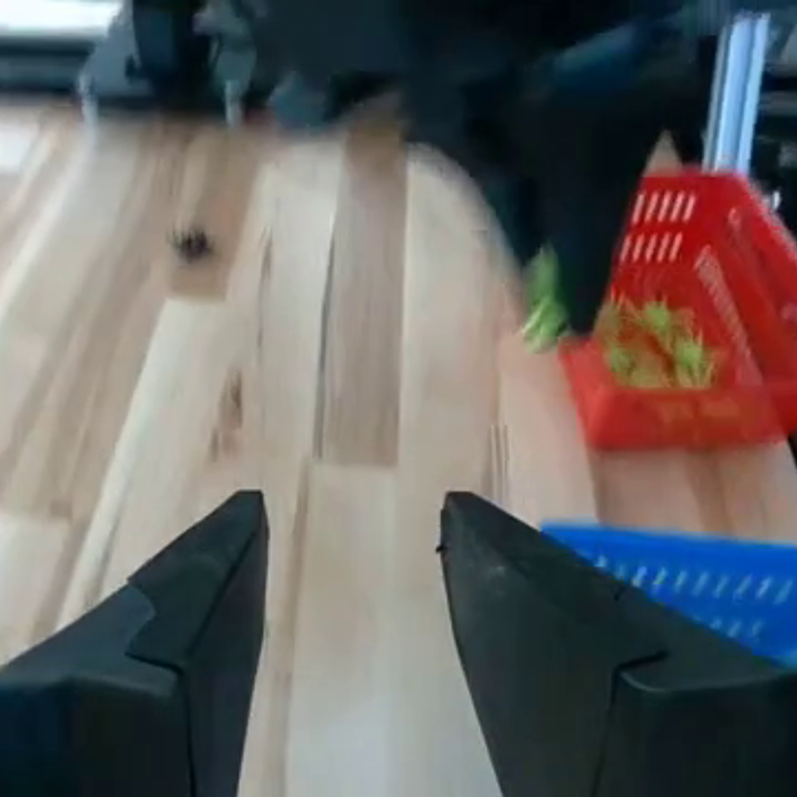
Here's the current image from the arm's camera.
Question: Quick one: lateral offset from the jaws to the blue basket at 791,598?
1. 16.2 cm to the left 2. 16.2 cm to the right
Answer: 2. 16.2 cm to the right

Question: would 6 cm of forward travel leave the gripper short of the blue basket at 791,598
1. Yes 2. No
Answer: 1. Yes

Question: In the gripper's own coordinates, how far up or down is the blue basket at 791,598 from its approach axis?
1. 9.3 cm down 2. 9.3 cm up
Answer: 1. 9.3 cm down

